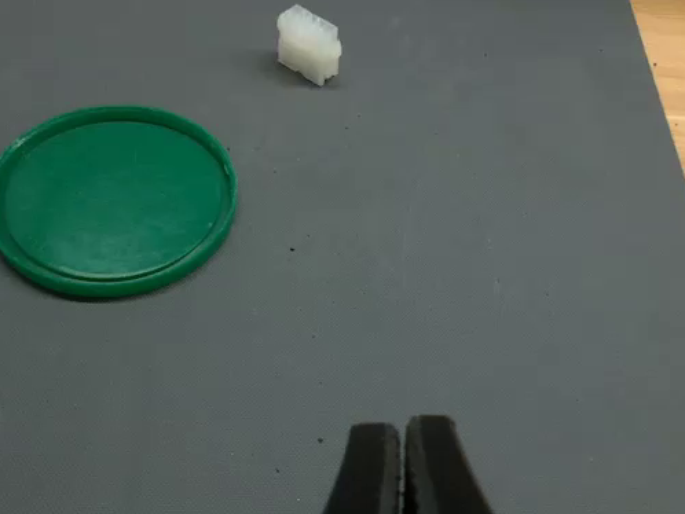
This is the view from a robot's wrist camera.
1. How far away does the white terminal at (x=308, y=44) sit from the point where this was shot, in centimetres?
Looks like 34.4 cm.
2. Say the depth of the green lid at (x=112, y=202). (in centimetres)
About 30.3 cm from the camera.
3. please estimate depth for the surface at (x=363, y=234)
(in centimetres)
Close to 30.7 cm.
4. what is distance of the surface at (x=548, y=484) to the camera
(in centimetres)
It's about 24.9 cm away.
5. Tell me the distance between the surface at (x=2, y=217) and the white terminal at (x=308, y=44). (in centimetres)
About 13.7 cm apart.
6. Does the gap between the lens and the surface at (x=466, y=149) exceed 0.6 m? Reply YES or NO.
NO
